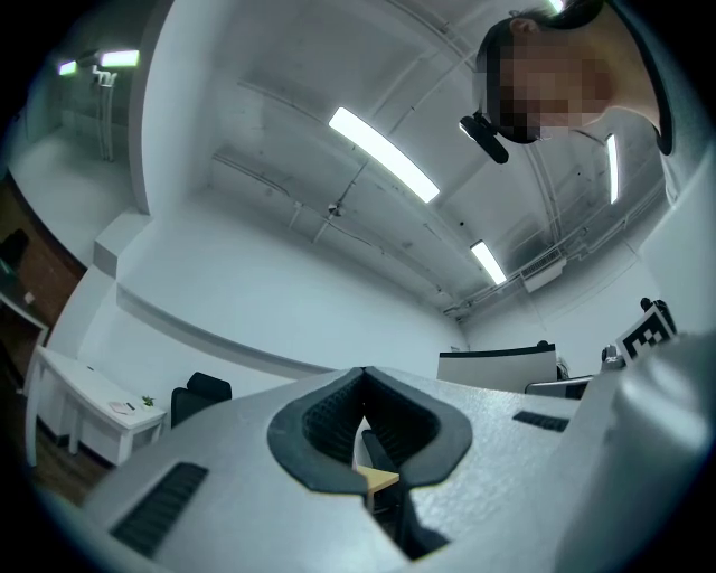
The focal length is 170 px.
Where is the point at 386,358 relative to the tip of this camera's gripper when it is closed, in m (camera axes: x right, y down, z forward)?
(0.342, 0.904, 1.962)

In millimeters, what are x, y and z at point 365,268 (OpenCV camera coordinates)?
(95, -283, 2790)

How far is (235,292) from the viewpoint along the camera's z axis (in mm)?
1389

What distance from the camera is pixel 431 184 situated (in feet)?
4.739

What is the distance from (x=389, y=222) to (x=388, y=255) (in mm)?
501

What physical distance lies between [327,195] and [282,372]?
7.083 ft

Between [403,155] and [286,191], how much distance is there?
1435mm

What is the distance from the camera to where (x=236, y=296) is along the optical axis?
138.3cm

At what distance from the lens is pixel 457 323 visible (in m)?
3.958

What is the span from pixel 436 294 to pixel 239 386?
3.469 m

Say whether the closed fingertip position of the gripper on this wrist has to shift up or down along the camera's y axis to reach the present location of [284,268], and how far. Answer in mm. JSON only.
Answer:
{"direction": "up", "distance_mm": 251}

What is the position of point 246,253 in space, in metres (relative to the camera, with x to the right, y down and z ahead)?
(-1.243, -0.348, 1.646)

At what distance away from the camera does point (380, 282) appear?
2839mm

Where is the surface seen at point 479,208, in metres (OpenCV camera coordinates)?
(1.832, -1.169, 2.138)

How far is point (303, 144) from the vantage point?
5.229ft

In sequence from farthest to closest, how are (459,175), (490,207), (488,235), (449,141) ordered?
(488,235) > (490,207) > (459,175) > (449,141)

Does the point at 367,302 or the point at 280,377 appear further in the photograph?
the point at 367,302

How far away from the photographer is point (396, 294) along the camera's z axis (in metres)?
2.936

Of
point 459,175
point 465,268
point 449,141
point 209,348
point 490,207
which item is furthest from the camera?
point 465,268

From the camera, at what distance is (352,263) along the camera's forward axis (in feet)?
8.710

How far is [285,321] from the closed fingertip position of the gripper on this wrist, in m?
1.661

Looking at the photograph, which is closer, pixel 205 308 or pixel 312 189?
pixel 205 308

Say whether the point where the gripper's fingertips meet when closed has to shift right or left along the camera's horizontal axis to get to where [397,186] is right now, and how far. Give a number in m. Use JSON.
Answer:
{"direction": "right", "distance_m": 0.448}

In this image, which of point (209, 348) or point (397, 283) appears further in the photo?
point (397, 283)

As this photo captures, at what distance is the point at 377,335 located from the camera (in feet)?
7.203

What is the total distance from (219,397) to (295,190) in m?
2.357

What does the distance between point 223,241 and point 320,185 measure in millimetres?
1359
